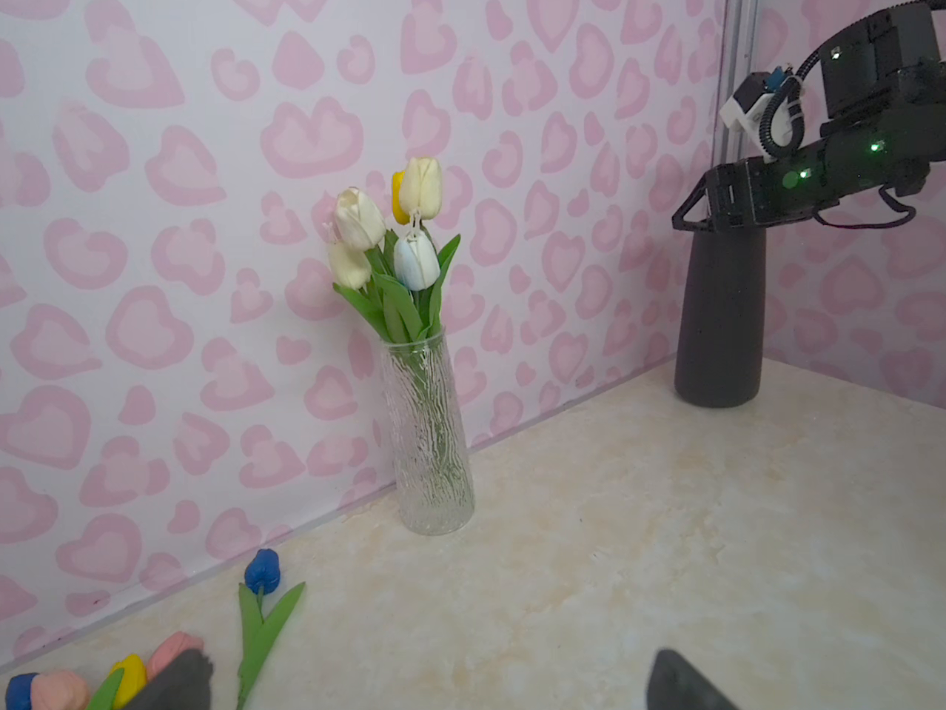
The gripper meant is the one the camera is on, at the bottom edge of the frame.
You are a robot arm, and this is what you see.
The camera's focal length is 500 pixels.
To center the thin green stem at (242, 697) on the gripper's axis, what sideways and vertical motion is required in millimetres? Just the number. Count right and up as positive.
[-139, -289]
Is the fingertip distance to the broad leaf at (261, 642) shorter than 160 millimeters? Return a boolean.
False
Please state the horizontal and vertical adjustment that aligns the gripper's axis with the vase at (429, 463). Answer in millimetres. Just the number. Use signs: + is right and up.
[+12, -193]
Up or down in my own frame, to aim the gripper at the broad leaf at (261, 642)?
down
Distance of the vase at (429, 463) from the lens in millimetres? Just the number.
497
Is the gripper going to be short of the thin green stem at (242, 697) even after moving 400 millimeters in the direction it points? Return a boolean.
False
